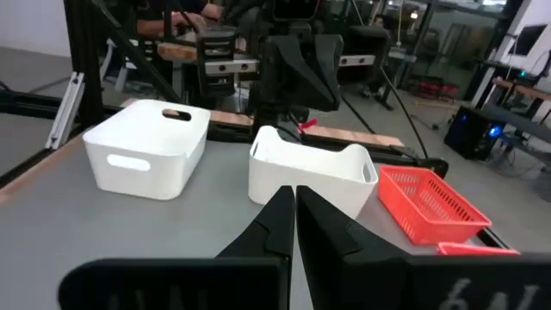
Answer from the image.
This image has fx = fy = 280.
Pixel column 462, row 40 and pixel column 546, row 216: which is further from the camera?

pixel column 462, row 40

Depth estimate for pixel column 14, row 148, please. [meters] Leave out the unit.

0.46

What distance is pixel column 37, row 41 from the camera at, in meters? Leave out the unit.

3.31

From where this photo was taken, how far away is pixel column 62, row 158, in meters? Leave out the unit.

0.45

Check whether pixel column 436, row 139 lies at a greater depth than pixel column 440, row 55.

no

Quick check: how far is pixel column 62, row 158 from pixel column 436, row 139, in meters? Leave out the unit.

3.68

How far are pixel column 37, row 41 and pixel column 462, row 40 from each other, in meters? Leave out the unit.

5.86

